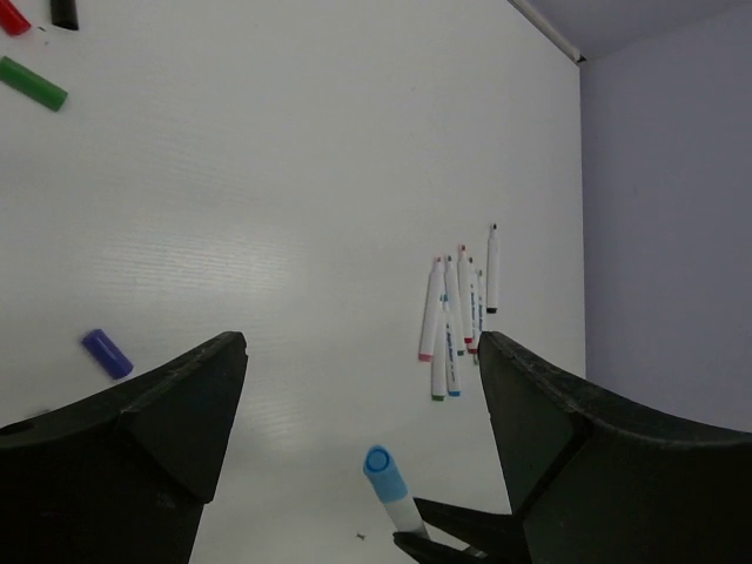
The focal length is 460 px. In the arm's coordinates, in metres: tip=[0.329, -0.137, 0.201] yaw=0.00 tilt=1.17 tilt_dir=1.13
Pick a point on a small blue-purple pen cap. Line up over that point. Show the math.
Small blue-purple pen cap: pixel (98, 343)
Spot straight below the gripper: (153, 336)
Gap right in the image ~ -0.033 m
Gap up in the image ~ -0.004 m
Image right, in the arm's axes = (cos(yaw), sin(yaw)) = (cos(0.00), sin(0.00)) = (1.000, 0.000)
Image up, in the arm's axes = (-sin(yaw), cos(yaw)) = (0.000, 1.000)
Move = gap right * image right + gap up * image up = -0.033 * (1.000, 0.000) + (-0.004) * (0.000, 1.000) = (-0.033, -0.004) m
New position = tip + move = (0.329, -0.137) + (-0.033, -0.004) = (0.296, -0.141) m
Length of the move = sqrt((-0.033)**2 + (-0.004)**2) = 0.033 m
Already lined up (within 0.02 m)? 0.033 >= 0.02, so no
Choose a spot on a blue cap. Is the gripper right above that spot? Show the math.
Blue cap: pixel (380, 467)
Spot straight below the gripper: (153, 336)
Gap right in the image ~ 0.025 m
Gap up in the image ~ -0.050 m
Image right, in the arm's axes = (cos(yaw), sin(yaw)) = (cos(0.00), sin(0.00)) = (1.000, 0.000)
Image up, in the arm's axes = (-sin(yaw), cos(yaw)) = (0.000, 1.000)
Move = gap right * image right + gap up * image up = 0.025 * (1.000, 0.000) + (-0.050) * (0.000, 1.000) = (0.025, -0.050) m
New position = tip + move = (0.329, -0.137) + (0.025, -0.050) = (0.354, -0.187) m
Length of the move = sqrt(0.025**2 + (-0.050)**2) = 0.056 m
Lined up (within 0.02 m)? 0.056 >= 0.02, so no
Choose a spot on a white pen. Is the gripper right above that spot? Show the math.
White pen: pixel (431, 311)
Spot straight below the gripper: (153, 336)
Gap right in the image ~ 0.274 m
Gap up in the image ~ 0.021 m
Image right, in the arm's axes = (cos(yaw), sin(yaw)) = (cos(0.00), sin(0.00)) = (1.000, 0.000)
Image up, in the arm's axes = (-sin(yaw), cos(yaw)) = (0.000, 1.000)
Move = gap right * image right + gap up * image up = 0.274 * (1.000, 0.000) + 0.021 * (0.000, 1.000) = (0.274, 0.021) m
New position = tip + move = (0.329, -0.137) + (0.274, 0.021) = (0.603, -0.116) m
Length of the move = sqrt(0.274**2 + 0.021**2) = 0.275 m
Lined up (within 0.02 m)? 0.275 >= 0.02, so no
